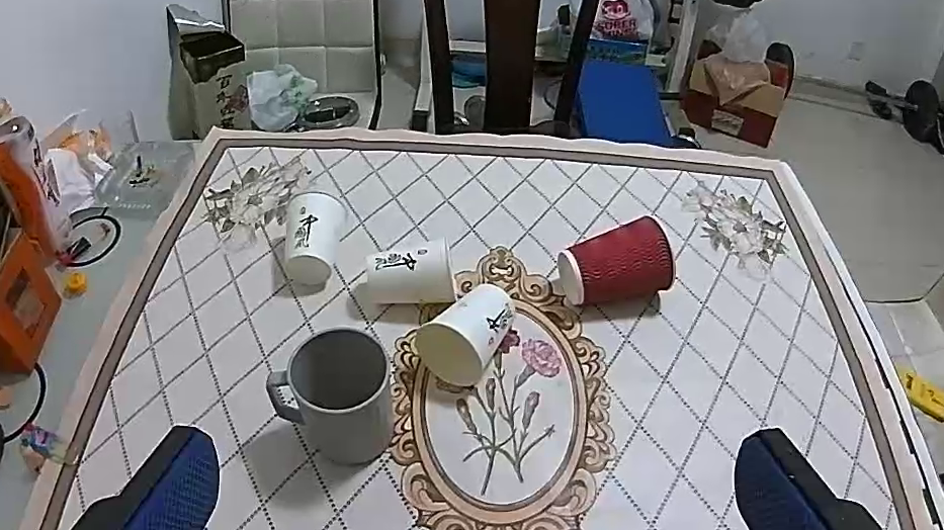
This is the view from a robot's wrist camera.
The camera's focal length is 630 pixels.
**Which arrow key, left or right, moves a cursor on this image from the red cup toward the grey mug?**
left

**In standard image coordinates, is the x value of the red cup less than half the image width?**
no

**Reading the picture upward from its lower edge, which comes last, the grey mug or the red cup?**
the red cup

